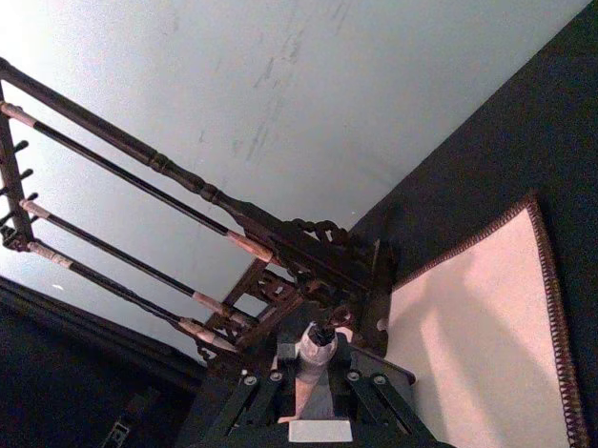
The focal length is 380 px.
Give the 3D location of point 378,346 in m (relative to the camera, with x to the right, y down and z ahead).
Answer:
(0.056, 0.087, 0.266)

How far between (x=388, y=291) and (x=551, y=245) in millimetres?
134

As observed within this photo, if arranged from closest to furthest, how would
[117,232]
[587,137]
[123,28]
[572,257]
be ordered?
[572,257]
[587,137]
[123,28]
[117,232]

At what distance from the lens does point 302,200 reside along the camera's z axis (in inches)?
19.32

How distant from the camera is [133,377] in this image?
1032mm

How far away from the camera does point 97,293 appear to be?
3.058 ft

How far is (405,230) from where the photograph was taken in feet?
1.131

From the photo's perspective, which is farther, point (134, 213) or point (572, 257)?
point (134, 213)

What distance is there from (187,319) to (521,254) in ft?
1.195

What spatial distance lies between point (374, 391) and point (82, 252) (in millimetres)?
818

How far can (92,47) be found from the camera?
0.405 metres

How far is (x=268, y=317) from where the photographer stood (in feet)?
1.254

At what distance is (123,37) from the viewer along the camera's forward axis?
386 millimetres

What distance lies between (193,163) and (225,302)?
0.684ft

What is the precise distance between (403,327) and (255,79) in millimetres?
276

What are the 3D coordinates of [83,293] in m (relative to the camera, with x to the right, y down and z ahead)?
(-0.559, 0.180, 0.960)

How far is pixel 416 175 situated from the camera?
38.4 centimetres

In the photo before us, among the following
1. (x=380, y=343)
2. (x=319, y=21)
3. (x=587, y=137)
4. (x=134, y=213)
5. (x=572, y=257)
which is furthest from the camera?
(x=134, y=213)

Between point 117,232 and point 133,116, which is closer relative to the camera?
point 133,116

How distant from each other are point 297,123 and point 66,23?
26.6cm

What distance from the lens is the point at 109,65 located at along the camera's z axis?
0.416 metres

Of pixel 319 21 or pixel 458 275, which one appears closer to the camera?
pixel 458 275

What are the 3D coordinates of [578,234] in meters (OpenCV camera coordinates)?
(0.131, 0.005, 0.176)
